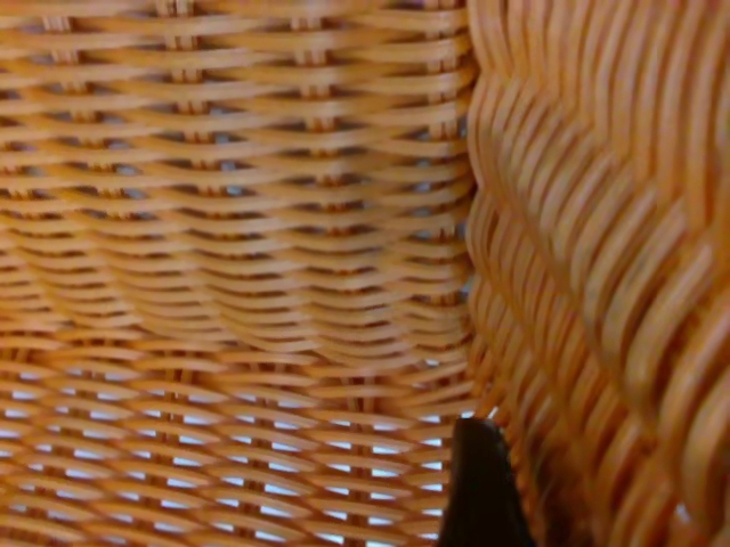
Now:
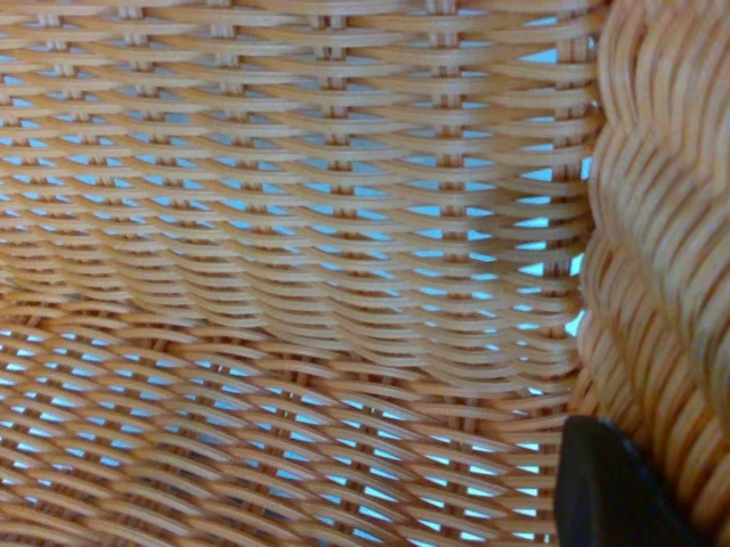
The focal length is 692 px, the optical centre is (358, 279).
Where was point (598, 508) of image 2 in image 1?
on the gripper
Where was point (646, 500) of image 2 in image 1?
on the gripper
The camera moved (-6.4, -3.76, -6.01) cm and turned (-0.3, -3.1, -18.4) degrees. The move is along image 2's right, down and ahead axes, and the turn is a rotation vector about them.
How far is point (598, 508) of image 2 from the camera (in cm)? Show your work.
Match in image 1: it moves with the camera, so can't triangulate
Depth ≈ 9.4 cm
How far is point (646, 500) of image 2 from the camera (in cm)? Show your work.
Match in image 1: it moves with the camera, so can't triangulate
Depth ≈ 9.6 cm
